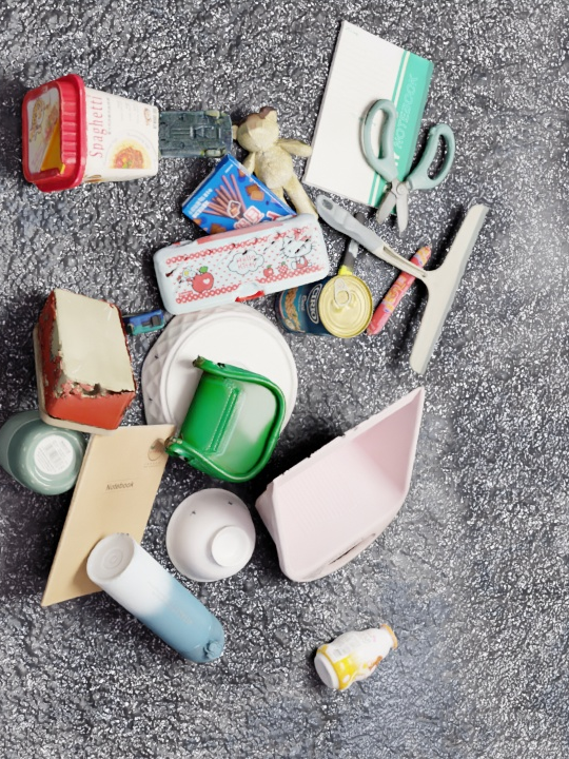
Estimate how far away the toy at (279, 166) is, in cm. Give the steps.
Endpoints: (237, 128), (315, 212)
True size ≈ 14.0 cm
Apparent size = √((315 - 237)² + (212 - 128)²) = 115 px
Focal length ≈ 970 px
Depth = focal length × true size / apparent size = 970 × 14.0 / 115 = 118.1 cm
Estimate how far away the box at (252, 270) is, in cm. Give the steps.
Endpoints: (158, 283), (326, 244)
True size ≈ 20.3 cm
Apparent size = √((326 - 158)² + (283 - 244)²) = 172 px
Depth = focal length × true size / apparent size = 970 × 20.3 / 172 = 114.5 cm
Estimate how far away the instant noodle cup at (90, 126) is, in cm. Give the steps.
Endpoints: (21, 132), (158, 132)
True size ≈ 14.9 cm
Apparent size = 158 - 21 = 137 px
Depth = focal length × true size / apparent size = 970 × 14.9 / 137 = 105.5 cm
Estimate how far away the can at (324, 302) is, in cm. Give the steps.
Endpoints: (277, 318), (372, 300)
True size ≈ 11.8 cm
Apparent size = √((372 - 277)² + (318 - 300)²) = 97 px
Depth = focal length × true size / apparent size = 970 × 11.8 / 97 = 118.0 cm
